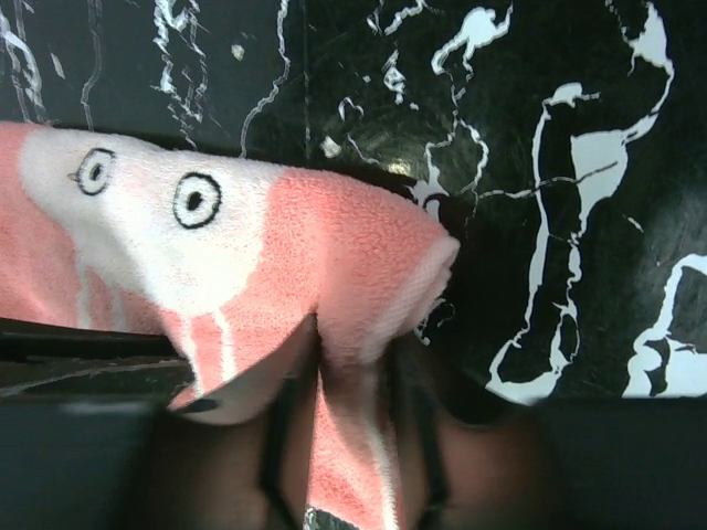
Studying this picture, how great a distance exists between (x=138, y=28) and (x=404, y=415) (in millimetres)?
174

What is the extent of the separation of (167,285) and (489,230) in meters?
0.12

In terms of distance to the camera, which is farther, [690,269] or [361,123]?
[361,123]

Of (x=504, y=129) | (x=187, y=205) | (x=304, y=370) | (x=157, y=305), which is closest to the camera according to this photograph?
(x=304, y=370)

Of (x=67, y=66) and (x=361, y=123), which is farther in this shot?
(x=67, y=66)

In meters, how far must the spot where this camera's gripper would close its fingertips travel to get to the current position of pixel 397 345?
0.04

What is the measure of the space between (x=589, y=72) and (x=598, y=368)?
82 millimetres

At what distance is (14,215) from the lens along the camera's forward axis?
19.4 centimetres

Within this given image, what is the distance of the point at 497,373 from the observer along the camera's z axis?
14.0cm

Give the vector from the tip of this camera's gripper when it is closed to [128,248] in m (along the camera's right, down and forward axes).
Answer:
(-0.087, -0.027, 0.017)

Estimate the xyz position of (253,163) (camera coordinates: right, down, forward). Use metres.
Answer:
(-0.035, -0.035, 0.145)

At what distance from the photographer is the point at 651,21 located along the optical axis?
10.1 cm

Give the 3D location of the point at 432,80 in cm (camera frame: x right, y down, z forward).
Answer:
(2.2, -5.5, 12.5)

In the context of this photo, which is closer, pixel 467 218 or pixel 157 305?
pixel 467 218

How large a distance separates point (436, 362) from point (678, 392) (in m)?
0.07

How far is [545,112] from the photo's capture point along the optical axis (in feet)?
0.38

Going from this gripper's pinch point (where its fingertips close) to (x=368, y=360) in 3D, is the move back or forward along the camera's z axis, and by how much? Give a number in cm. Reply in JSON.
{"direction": "back", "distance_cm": 2.0}

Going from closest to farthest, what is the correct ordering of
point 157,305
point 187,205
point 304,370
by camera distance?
point 304,370, point 187,205, point 157,305

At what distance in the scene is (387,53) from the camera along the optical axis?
12.9 cm

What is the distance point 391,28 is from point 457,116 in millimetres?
33

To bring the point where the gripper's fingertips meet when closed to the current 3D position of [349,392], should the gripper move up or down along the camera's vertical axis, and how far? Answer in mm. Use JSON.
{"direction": "down", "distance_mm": 19}

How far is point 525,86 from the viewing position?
0.12 metres

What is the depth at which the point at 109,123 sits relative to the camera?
18.7cm

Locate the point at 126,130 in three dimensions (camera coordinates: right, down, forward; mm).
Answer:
(-99, -60, 184)

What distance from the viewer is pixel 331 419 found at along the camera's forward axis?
0.14 meters

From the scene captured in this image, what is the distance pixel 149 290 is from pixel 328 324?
0.269 feet

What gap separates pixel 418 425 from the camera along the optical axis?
0.07 meters
